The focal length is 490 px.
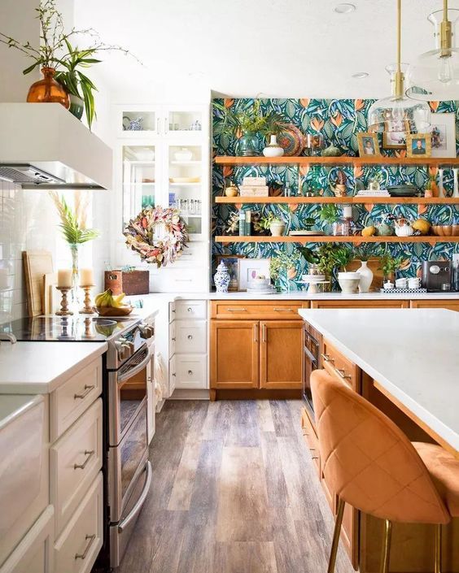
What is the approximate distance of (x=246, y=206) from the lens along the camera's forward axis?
489 centimetres

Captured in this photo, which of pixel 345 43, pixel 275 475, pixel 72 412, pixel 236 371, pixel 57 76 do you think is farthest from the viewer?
pixel 236 371

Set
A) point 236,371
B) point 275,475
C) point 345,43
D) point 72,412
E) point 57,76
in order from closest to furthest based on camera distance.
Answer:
point 72,412 < point 57,76 < point 275,475 < point 345,43 < point 236,371

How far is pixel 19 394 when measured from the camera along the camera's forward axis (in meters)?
1.33

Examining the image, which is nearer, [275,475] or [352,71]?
[275,475]

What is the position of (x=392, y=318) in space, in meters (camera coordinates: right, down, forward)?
(0.87, 0.17, 2.62)

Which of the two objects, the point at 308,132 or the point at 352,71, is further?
the point at 308,132

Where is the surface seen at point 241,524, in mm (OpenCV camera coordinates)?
(54, 1100, 2270)

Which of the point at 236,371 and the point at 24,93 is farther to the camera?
the point at 236,371

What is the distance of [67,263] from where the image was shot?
3.65 m

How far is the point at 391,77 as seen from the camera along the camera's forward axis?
1.81 metres

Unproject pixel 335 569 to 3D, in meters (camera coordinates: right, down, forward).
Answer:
(0.41, 1.10, 1.90)

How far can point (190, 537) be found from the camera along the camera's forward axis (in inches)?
85.2

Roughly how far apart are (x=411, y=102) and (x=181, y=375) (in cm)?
312

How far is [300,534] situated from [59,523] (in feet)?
3.82

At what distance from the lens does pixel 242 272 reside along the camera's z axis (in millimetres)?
4902

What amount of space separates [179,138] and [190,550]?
3.54 meters

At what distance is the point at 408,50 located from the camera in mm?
3730

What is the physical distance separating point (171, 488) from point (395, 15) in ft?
10.5

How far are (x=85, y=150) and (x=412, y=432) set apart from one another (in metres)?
1.85

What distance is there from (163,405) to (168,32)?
288 cm

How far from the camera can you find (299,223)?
16.1 feet

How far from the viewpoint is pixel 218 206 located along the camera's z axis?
4906 mm
